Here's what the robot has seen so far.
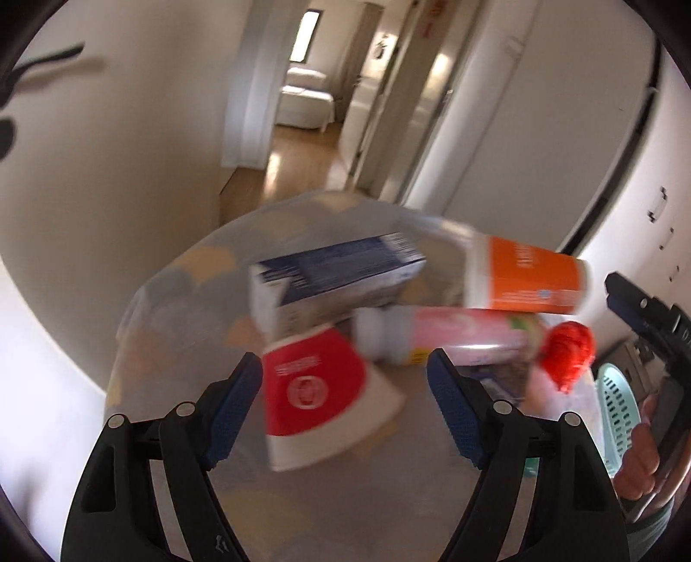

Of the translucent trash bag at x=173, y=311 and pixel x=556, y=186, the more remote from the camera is pixel x=556, y=186.
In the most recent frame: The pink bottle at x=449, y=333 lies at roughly seventeen centimetres from the camera.
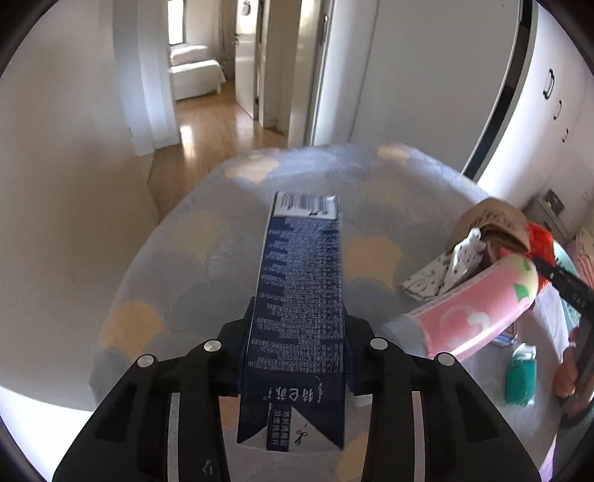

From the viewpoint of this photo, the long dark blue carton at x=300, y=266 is eleven centimetres away.
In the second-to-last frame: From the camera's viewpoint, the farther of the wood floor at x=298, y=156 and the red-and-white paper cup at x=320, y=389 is the wood floor.
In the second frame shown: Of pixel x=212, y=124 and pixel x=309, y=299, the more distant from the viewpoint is pixel x=212, y=124.
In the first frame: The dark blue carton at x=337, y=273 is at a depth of eighteen centimetres.
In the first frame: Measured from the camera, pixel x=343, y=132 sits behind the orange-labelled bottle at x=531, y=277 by two hundred forty-three centimetres.
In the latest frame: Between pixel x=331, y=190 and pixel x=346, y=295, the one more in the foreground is pixel x=346, y=295.
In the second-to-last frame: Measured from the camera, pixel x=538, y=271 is seventeen centimetres away.
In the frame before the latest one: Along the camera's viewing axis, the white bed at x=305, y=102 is two hundred seventy-six centimetres out.
